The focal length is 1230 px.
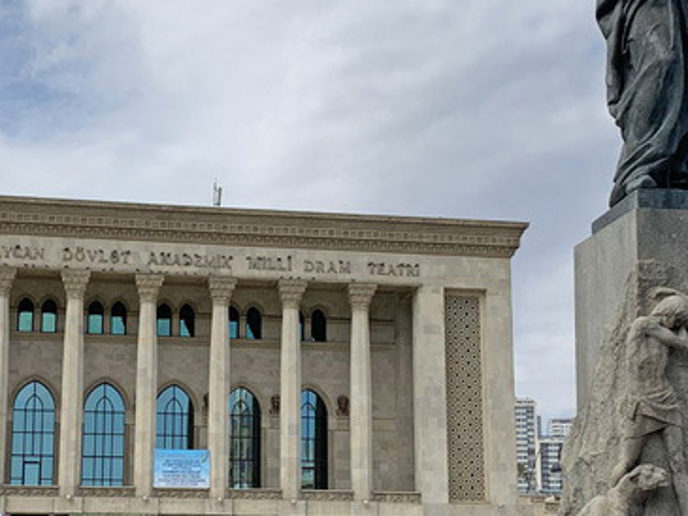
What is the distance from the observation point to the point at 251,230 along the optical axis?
48627 millimetres

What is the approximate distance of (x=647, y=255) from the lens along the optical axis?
11.4 m

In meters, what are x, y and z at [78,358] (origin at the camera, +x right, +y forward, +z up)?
(-10.32, 46.90, -3.91)

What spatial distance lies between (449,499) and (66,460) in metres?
14.9

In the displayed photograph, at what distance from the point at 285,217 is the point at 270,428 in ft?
29.0

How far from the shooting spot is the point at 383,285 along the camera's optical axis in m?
49.5

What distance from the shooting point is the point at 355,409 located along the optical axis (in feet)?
159

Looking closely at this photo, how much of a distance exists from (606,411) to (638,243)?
1554mm

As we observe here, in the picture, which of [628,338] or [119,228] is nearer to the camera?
[628,338]

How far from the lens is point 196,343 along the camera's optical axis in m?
50.5

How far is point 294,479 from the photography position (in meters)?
46.9

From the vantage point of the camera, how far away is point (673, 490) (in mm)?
10698

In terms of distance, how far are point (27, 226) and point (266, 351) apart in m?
11.2

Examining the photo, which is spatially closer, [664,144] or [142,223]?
[664,144]

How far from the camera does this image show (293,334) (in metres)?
48.9

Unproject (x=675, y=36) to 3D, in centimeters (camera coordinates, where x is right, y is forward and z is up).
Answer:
(320, 1229, 213)

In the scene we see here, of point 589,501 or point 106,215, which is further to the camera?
point 106,215

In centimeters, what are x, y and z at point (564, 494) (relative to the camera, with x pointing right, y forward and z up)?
(208, 1166, -224)

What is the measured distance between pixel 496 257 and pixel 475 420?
672 cm

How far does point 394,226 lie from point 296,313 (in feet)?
17.2

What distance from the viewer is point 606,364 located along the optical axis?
11416mm
